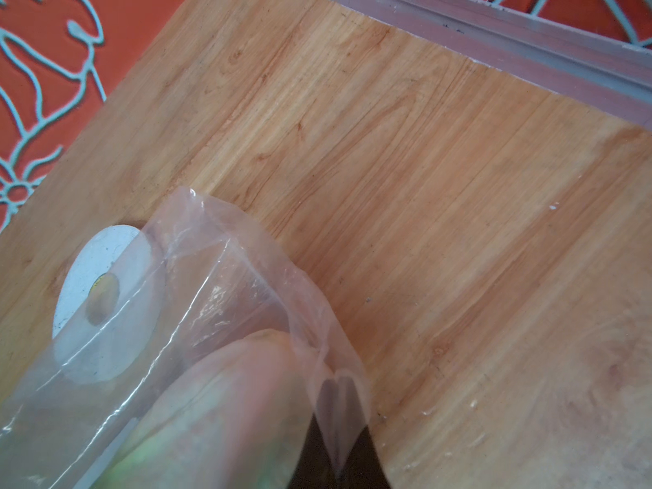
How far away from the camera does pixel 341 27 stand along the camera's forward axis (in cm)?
22.8

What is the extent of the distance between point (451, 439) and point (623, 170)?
0.149m

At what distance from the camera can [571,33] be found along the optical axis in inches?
7.69

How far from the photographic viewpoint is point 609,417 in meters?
0.110

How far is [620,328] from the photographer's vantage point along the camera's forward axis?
0.115 meters

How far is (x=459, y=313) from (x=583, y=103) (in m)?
0.131

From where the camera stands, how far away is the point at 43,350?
0.264 m

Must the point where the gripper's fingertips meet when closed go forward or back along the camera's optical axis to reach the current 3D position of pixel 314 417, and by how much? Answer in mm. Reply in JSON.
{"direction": "back", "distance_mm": 20}

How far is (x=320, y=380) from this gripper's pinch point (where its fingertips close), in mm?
32

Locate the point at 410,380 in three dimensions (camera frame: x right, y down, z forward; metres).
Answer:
(0.045, 0.066, 0.143)

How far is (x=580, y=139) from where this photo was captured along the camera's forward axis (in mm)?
139

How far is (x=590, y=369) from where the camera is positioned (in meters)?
0.116

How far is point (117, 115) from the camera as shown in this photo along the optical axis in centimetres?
33.3

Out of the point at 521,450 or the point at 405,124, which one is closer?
the point at 521,450

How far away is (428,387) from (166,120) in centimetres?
32.8

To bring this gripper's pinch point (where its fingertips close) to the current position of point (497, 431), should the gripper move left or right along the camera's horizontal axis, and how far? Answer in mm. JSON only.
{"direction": "right", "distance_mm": 74}

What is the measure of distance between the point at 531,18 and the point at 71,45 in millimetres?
488

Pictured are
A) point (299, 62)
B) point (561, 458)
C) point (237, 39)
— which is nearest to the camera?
point (561, 458)

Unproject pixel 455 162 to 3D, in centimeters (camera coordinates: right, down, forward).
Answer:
(7.9, -4.7, 16.2)

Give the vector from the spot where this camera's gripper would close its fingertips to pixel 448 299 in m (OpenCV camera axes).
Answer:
(0.061, -0.021, 0.049)

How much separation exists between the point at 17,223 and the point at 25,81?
6.26 inches

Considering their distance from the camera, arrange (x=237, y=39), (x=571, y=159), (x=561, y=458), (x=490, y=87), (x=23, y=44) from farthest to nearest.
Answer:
1. (x=23, y=44)
2. (x=237, y=39)
3. (x=490, y=87)
4. (x=571, y=159)
5. (x=561, y=458)

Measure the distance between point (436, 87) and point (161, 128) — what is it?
0.271 metres

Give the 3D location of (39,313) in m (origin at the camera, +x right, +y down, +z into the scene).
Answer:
(-0.288, 0.065, 0.291)

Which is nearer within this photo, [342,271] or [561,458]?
[561,458]

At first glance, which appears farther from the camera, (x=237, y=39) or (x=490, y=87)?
(x=237, y=39)

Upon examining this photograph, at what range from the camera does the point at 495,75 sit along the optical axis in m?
0.165
